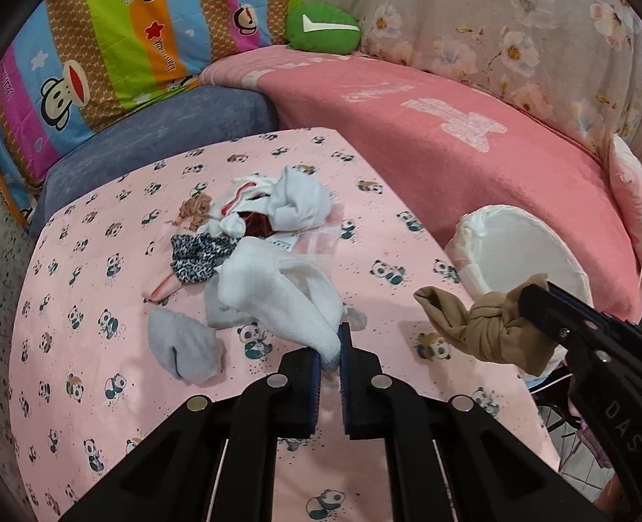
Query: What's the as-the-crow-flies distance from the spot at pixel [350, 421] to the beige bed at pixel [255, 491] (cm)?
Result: not in view
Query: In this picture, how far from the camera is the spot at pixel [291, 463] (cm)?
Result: 15.2
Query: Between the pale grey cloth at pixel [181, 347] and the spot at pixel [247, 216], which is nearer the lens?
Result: pale grey cloth at pixel [181, 347]
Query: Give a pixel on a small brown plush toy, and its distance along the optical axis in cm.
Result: not found
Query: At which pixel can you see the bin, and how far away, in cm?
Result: [522, 249], 34.8 cm
